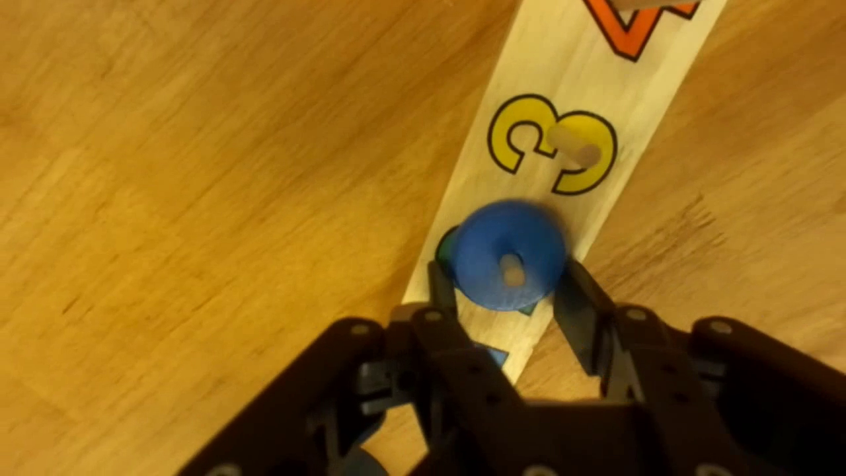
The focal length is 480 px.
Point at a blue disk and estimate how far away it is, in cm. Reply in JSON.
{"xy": [509, 239], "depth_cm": 16.2}
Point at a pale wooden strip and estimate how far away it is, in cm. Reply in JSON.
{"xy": [562, 79], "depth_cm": 15.6}
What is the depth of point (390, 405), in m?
0.12
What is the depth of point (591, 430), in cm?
8.9
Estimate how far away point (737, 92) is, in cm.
15.7
